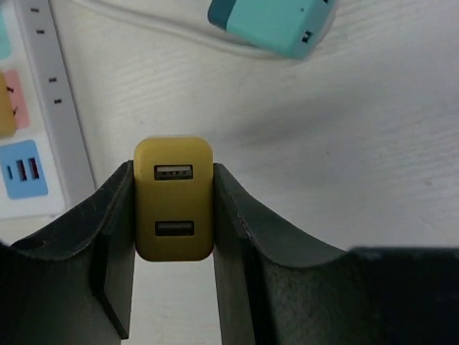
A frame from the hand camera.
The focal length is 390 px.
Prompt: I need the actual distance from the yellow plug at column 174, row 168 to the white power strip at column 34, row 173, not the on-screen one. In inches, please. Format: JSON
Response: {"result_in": 5.4}

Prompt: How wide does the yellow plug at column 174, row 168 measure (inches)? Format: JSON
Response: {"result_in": 1.0}

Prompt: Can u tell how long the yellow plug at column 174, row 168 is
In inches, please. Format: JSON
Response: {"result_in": 1.6}

